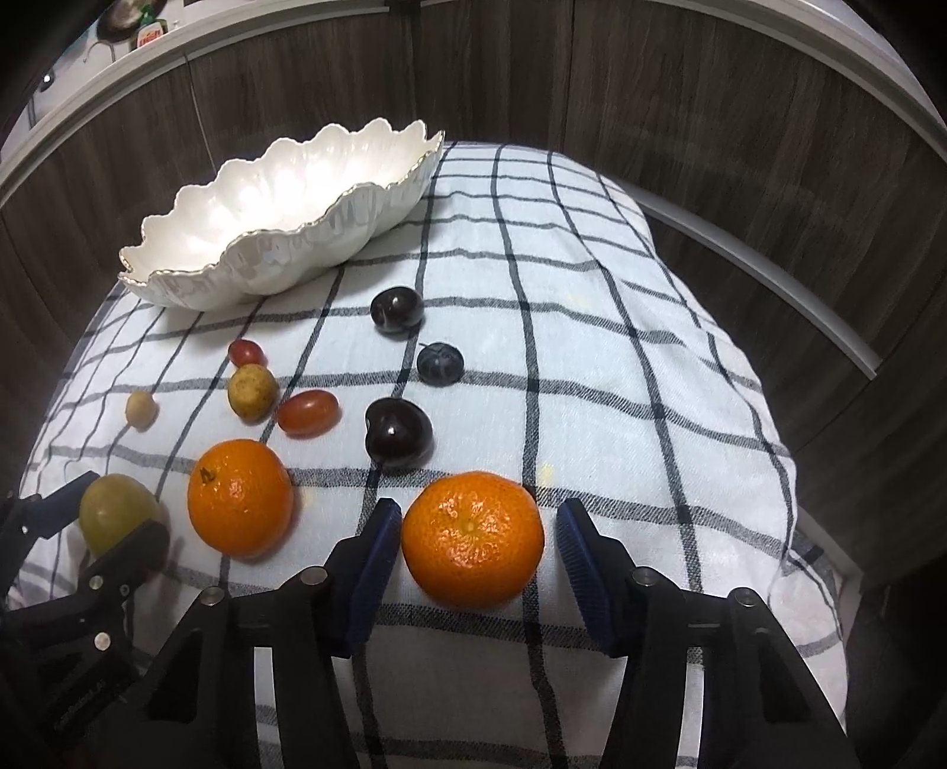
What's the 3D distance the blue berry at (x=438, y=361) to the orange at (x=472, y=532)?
8.6 cm
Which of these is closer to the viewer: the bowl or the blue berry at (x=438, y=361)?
the blue berry
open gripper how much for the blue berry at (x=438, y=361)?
2.1 cm
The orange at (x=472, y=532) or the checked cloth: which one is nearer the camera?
the orange
